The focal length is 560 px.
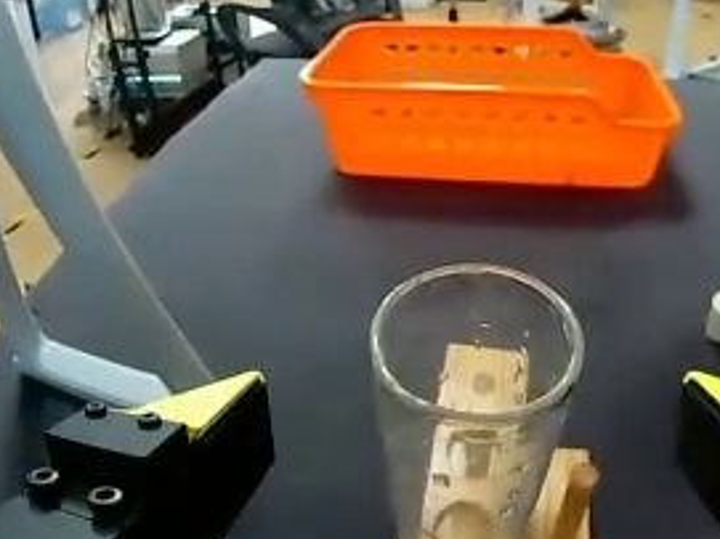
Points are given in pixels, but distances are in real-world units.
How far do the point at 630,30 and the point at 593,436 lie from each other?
326.5 cm

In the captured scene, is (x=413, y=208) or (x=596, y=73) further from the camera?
(x=596, y=73)

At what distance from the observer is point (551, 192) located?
42.1cm

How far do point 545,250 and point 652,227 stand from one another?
0.286 ft

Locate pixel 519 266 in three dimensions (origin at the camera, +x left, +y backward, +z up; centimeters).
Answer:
(-10.4, -36.2, 0.1)

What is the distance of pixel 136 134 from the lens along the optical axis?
2.185 meters

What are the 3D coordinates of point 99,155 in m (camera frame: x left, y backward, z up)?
(1.153, -2.247, 0.443)

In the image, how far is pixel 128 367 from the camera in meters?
0.332

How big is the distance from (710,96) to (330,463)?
556 mm

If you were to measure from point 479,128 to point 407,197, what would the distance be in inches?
3.06

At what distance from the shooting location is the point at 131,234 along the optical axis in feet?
1.430

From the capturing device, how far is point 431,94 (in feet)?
1.259

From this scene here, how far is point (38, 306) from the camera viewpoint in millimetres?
379

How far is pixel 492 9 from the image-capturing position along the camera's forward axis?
3045 mm

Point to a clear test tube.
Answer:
(474, 442)

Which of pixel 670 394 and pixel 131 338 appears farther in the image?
pixel 131 338

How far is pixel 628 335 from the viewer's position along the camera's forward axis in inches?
12.00

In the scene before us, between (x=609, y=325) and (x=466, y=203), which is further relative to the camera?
(x=466, y=203)
